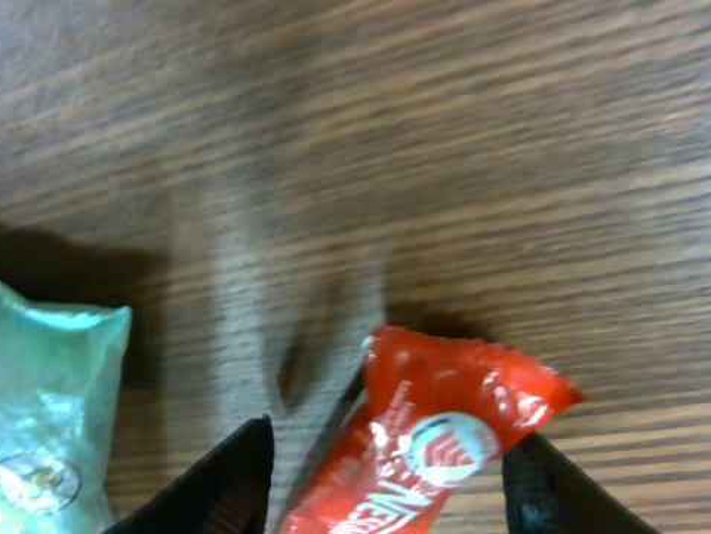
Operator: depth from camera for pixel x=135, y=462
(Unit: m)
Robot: approximately 0.121 m
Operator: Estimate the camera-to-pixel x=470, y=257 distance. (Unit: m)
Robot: approximately 0.074 m
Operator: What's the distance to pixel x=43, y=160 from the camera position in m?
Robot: approximately 0.079 m
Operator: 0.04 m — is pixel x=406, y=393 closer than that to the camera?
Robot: nope
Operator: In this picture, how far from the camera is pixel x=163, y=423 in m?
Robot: approximately 0.111 m
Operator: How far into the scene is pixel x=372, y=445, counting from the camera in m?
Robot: approximately 0.077 m
